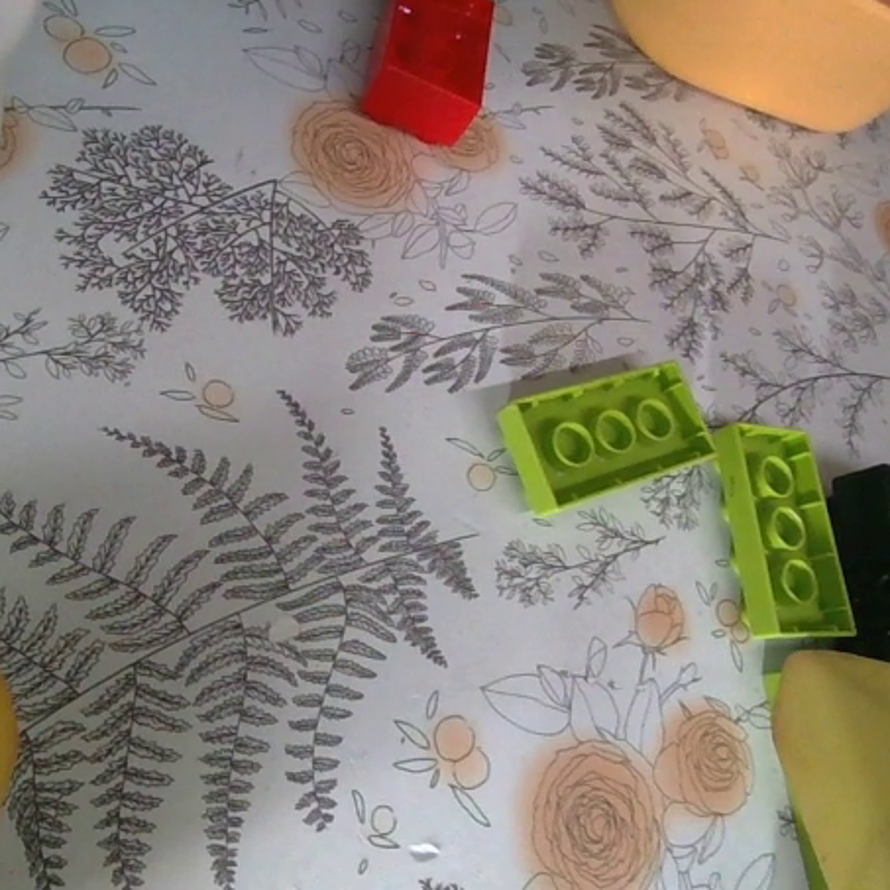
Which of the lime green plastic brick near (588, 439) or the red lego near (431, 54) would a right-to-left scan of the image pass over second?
The red lego
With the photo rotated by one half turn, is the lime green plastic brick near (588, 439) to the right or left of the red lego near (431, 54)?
Left
